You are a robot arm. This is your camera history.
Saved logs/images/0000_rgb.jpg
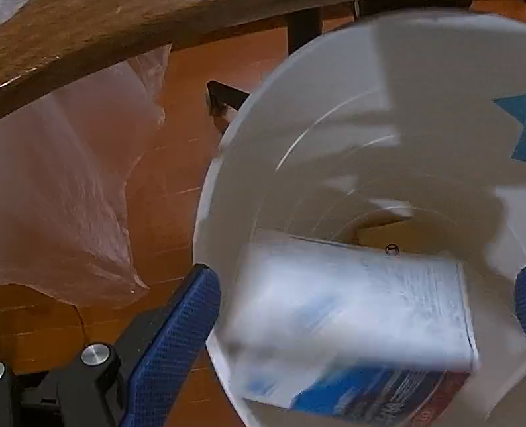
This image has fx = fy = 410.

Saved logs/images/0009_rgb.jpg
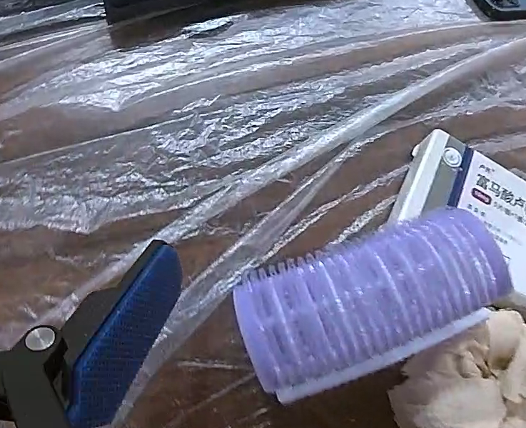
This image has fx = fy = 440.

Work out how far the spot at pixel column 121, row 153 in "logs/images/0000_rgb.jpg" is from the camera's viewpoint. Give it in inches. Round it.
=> approx. 22 inches
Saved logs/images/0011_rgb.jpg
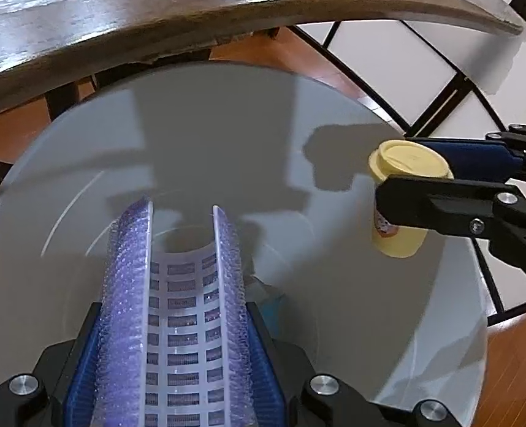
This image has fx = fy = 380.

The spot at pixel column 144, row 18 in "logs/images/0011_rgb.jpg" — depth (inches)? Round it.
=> approx. 4 inches
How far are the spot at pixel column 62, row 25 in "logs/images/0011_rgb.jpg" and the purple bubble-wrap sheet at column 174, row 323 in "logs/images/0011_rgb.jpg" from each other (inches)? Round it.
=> approx. 4 inches
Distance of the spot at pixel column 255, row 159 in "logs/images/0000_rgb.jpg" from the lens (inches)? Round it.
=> approx. 7 inches
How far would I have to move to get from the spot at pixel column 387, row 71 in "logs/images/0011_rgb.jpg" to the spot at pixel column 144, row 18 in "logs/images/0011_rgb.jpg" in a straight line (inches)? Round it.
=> approx. 48 inches
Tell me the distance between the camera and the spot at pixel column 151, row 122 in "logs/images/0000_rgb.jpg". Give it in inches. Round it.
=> approx. 25 inches
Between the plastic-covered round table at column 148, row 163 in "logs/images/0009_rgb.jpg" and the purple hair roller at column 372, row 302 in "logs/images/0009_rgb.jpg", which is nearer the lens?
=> the purple hair roller
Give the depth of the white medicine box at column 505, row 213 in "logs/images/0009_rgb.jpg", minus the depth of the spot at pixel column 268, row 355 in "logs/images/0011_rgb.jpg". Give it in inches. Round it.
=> 2 inches
